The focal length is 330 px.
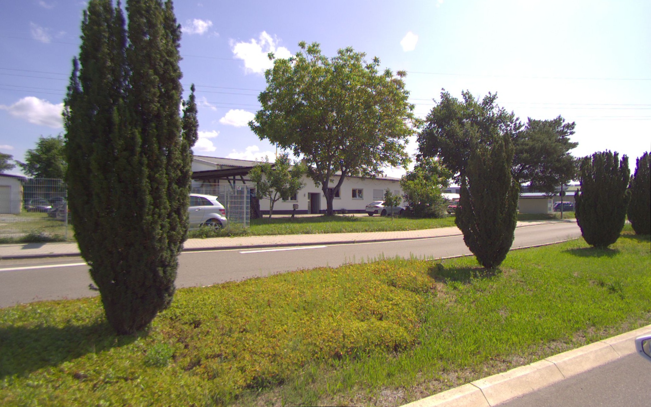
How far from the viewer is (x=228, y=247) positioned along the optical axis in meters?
10.2

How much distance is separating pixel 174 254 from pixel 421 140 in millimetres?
35809

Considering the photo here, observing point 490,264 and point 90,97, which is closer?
point 90,97

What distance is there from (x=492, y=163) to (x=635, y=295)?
10.5 feet

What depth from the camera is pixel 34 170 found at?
115ft

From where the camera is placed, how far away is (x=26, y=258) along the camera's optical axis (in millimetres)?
8012

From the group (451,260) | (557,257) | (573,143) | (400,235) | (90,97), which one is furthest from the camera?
(573,143)

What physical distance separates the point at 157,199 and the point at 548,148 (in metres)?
37.4

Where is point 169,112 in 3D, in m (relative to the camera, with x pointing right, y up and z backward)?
(-1.50, 0.85, -3.15)

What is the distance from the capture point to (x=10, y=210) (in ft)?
86.3

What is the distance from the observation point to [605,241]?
12.6 m

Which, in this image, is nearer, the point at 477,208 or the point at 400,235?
the point at 477,208

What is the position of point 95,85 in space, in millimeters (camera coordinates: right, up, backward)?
(-2041, 1013, -2936)

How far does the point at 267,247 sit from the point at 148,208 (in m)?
7.65

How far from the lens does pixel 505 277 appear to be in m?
6.31

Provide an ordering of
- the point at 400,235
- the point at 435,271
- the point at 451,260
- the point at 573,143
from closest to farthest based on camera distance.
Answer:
the point at 435,271 → the point at 451,260 → the point at 400,235 → the point at 573,143

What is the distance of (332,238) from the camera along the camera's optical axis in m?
12.4

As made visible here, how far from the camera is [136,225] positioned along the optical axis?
2.97 m

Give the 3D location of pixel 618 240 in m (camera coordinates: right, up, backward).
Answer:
(11.07, -1.29, -12.71)

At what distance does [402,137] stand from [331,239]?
14.7m

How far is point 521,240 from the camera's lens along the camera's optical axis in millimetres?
13666

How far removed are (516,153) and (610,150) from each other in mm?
24696
